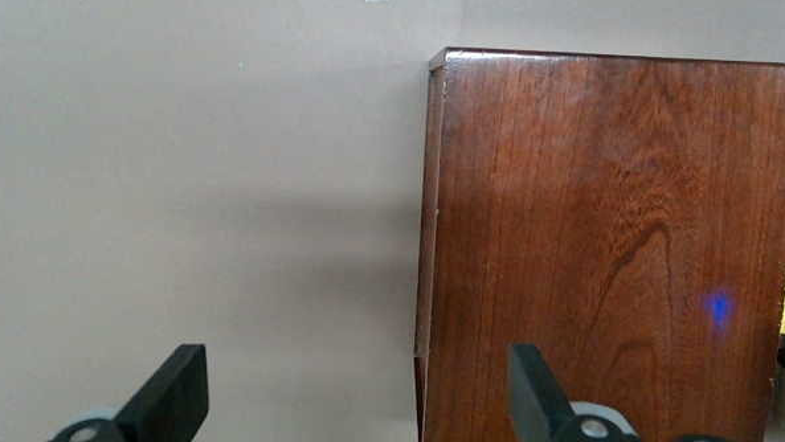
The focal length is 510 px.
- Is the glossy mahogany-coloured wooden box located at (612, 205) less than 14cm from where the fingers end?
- nope
